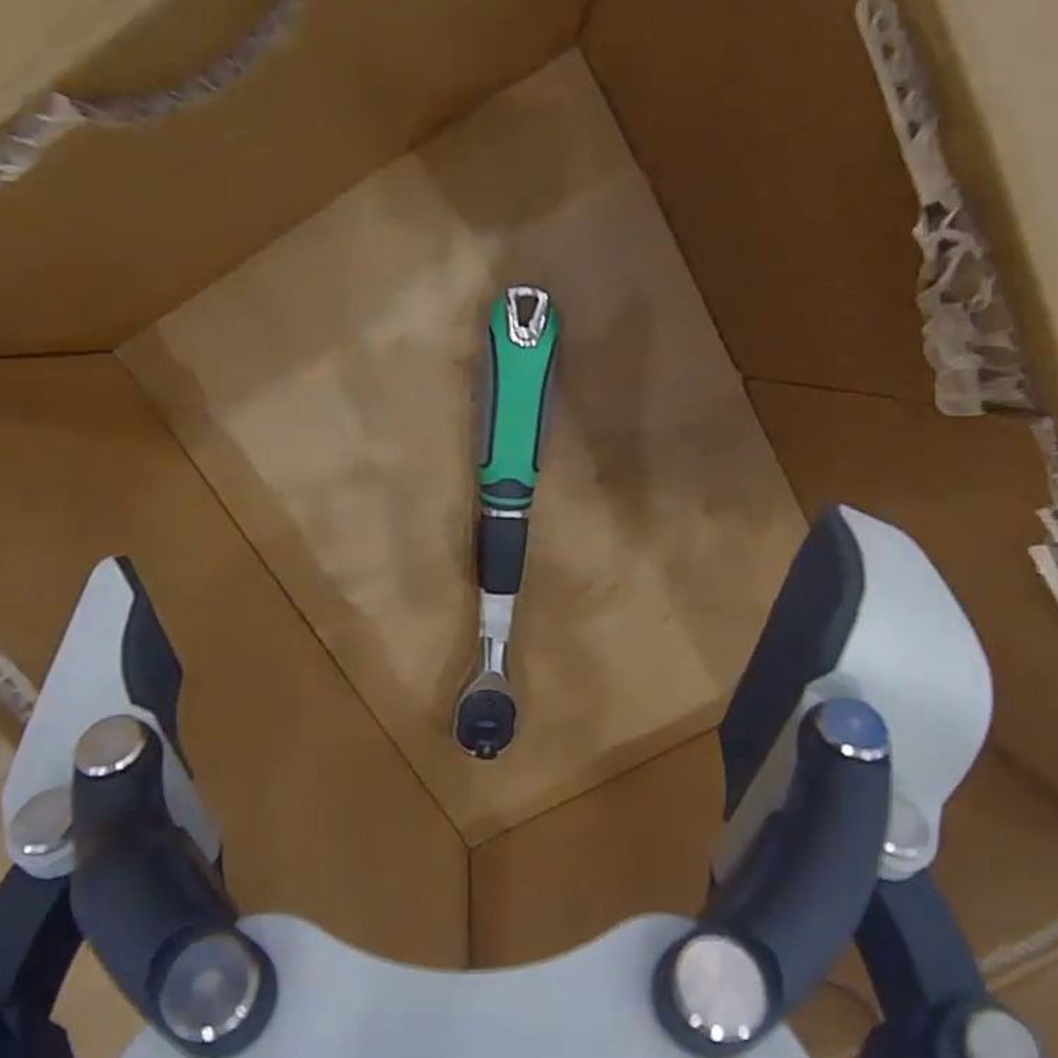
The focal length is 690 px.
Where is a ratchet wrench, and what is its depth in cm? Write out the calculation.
Pixel: (502, 482)
Edges: (487, 759), (528, 283)
Apparent size = √((528 - 487)² + (759 - 283)²) = 478 px
True size ≈ 20.0 cm
Distance = focal length · true size / apparent size = 690 · 20.0 / 478 = 28.9 cm
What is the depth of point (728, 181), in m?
0.204
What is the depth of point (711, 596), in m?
0.316
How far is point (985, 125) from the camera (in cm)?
11.8
